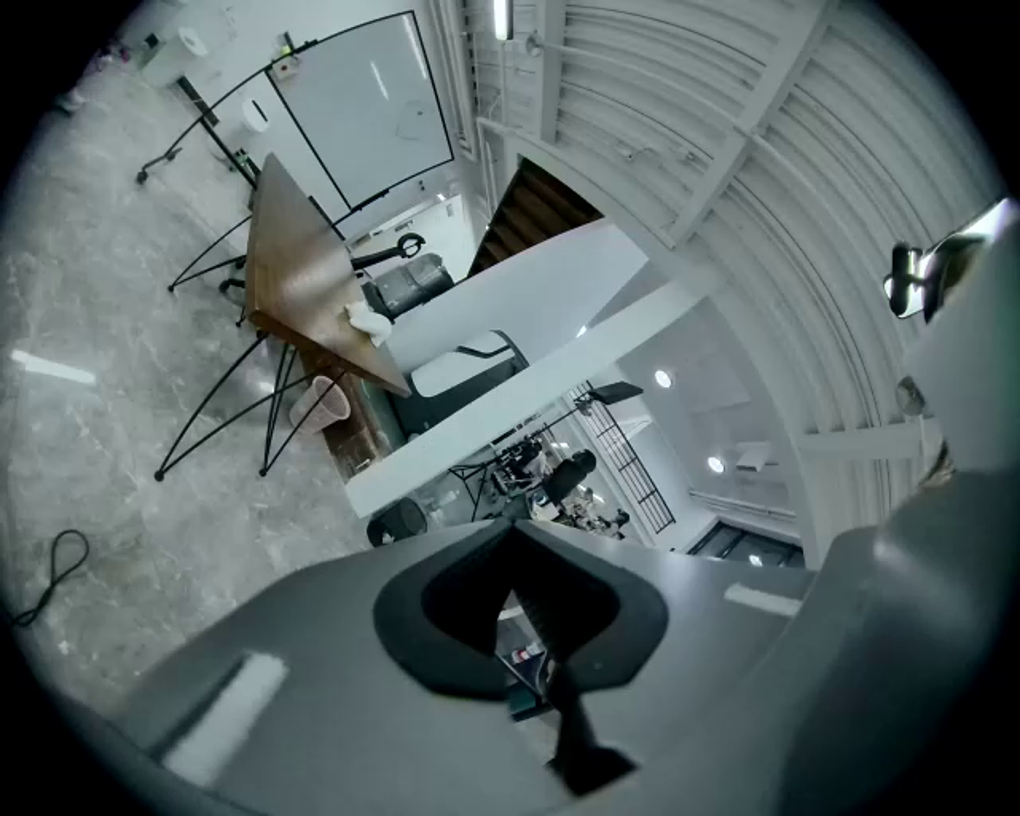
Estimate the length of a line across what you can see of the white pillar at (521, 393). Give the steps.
Real size ~ 21.0 cm
Endpoints: (512, 378), (533, 412)
Size in the image = sqrt((533 - 512)**2 + (412 - 378)**2) = 40 px
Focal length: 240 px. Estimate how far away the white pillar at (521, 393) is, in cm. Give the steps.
Depth = focal length * real size / size in the image = 240 * 21.0 / 40 = 126.0 cm
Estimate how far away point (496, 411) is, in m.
1.236
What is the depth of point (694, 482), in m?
7.261
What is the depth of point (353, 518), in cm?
111.5
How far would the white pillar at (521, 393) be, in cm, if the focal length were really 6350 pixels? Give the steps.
Depth = focal length * real size / size in the image = 6350 * 21.0 / 40 = 3333.8 cm
